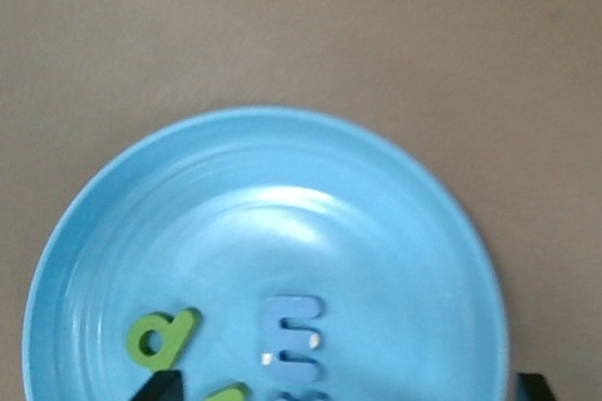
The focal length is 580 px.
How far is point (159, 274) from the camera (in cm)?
25.5
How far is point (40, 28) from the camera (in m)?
0.271
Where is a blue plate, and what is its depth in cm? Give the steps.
Location: (278, 213)
Opposite edges: (24, 323), (506, 323)
Size in the image = 506 - 24 = 482 px
Real size ≈ 19.8 cm
Distance = focal length · real size / size in the image = 580 · 19.8 / 482 = 23.8 cm
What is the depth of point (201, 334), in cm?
25.5
